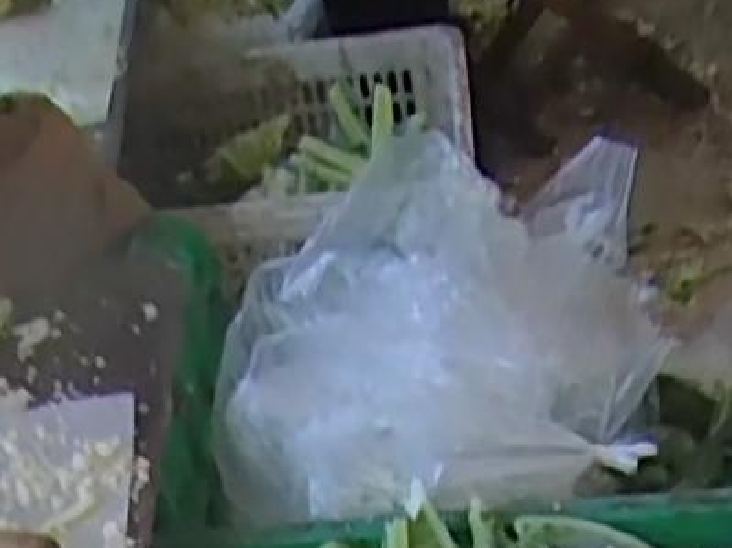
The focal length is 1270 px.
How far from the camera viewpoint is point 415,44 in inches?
38.93

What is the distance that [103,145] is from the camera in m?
0.970

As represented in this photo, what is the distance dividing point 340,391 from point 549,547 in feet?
0.512

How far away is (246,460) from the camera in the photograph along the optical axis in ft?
2.509

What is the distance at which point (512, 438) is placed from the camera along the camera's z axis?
742 millimetres

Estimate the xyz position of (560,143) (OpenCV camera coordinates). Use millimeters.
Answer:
(169, -113, 1125)

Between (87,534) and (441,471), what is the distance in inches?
7.75

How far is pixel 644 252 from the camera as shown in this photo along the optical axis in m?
1.116

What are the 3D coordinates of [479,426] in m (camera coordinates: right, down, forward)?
(0.065, 0.088, 0.737)

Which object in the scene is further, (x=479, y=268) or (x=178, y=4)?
(x=178, y=4)

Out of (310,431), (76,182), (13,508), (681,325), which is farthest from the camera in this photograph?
(681,325)

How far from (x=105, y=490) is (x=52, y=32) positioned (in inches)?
20.28

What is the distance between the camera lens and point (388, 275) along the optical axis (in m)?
0.766

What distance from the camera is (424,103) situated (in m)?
1.070

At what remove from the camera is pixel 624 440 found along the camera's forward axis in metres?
0.746

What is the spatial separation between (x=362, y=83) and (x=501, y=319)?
0.320 meters

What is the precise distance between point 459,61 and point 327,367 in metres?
0.321

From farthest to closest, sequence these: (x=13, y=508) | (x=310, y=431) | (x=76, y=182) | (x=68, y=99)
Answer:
1. (x=68, y=99)
2. (x=76, y=182)
3. (x=310, y=431)
4. (x=13, y=508)

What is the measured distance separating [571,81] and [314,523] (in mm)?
563

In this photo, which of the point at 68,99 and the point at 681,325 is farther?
the point at 681,325

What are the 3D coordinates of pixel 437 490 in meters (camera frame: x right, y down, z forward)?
(0.040, 0.121, 0.711)

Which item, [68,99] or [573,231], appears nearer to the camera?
[573,231]

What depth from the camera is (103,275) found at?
31.56 inches
